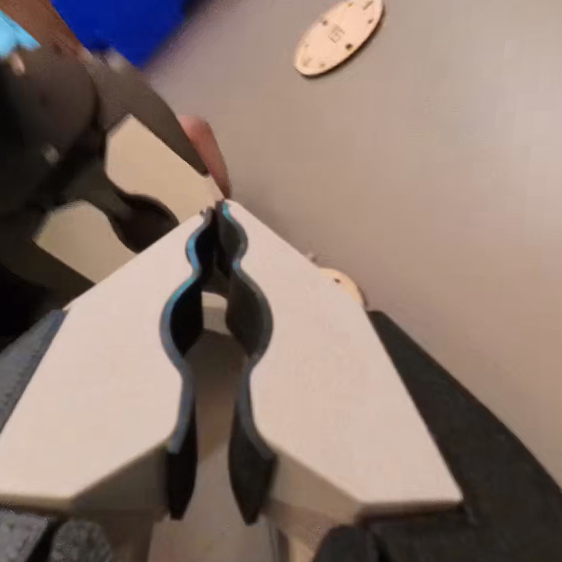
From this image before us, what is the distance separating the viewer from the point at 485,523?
0.07 m

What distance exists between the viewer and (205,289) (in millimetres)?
191

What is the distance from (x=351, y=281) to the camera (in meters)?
0.19

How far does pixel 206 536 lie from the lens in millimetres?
180

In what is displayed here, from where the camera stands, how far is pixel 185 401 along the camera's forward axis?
0.251 feet

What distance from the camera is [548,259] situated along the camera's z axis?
15.4cm

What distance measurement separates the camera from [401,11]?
0.846 feet
